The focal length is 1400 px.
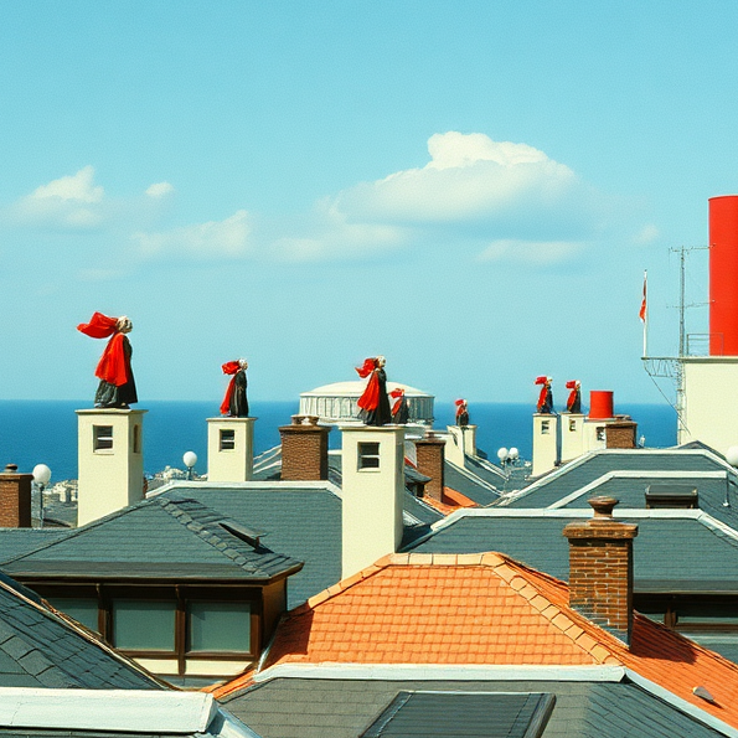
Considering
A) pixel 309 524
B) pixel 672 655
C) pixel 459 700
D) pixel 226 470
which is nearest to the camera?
pixel 459 700

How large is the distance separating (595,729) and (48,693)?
10.6 m

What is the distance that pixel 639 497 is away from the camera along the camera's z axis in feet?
116

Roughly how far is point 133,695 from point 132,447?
859 inches

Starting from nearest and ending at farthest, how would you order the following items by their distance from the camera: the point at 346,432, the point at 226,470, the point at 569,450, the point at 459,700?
the point at 459,700 → the point at 346,432 → the point at 226,470 → the point at 569,450

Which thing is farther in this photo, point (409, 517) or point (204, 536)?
point (409, 517)

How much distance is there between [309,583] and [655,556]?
670 centimetres

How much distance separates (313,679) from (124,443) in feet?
38.8

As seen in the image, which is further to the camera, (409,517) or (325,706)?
(409,517)

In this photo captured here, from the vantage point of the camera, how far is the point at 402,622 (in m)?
20.0

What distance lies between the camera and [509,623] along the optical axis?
1912cm

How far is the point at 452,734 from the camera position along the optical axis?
12.8 m

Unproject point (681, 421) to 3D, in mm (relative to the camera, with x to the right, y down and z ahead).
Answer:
(13536, 2273, 61475)

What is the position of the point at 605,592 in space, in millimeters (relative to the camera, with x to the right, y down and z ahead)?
(3514, 3320, 20971)

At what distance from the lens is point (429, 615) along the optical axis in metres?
19.8

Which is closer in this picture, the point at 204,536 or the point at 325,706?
the point at 325,706

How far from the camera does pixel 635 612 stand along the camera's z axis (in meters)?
25.0

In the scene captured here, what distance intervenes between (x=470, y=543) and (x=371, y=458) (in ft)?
12.1

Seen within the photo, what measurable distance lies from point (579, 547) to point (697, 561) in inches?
241

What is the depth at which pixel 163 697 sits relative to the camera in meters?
6.62

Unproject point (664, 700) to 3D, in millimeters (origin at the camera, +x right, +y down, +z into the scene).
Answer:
(3661, 4116, 17541)

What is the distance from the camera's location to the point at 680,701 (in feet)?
57.9

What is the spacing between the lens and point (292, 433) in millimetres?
37364
